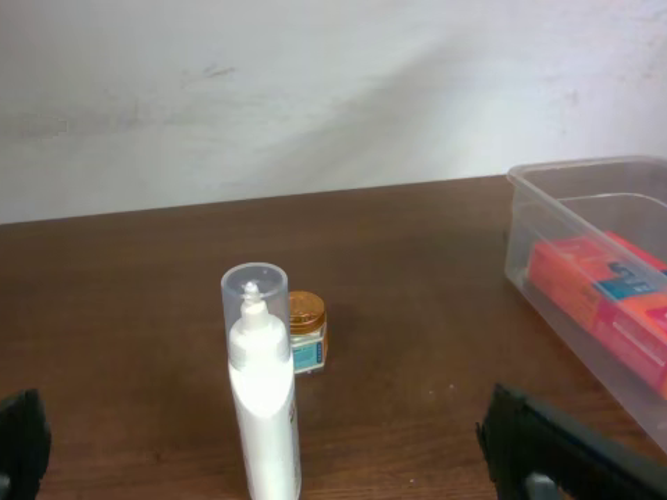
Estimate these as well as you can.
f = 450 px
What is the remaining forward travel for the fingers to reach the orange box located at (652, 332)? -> The orange box located at (652, 332): 13.7 centimetres.
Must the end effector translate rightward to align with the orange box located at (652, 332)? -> yes
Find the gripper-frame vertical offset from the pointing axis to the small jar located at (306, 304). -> The up/down move of the end effector in its own frame that lines it up with the small jar located at (306, 304) is 10.1 centimetres down.
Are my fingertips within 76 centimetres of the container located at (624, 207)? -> yes
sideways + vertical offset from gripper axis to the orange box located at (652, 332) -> Shift 21.8 centimetres to the right and 8.1 centimetres down.
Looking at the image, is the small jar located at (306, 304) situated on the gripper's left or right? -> Hmm, right.
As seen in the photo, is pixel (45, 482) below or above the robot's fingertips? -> In the photo, pixel (45, 482) is below the robot's fingertips.
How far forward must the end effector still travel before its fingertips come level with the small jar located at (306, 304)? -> I'd say 19.8 centimetres.
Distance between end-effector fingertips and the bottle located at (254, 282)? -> Distance is 9.9 centimetres.
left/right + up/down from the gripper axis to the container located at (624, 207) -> Aligning the claw with the container located at (624, 207) in the gripper's frame takes 31.8 centimetres to the right and 6.9 centimetres down.
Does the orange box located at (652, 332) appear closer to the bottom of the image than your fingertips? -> No.
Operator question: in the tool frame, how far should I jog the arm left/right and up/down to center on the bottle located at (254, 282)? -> The alignment correction needed for the bottle located at (254, 282) in the gripper frame is 0.5 centimetres to the left and 2.4 centimetres down.
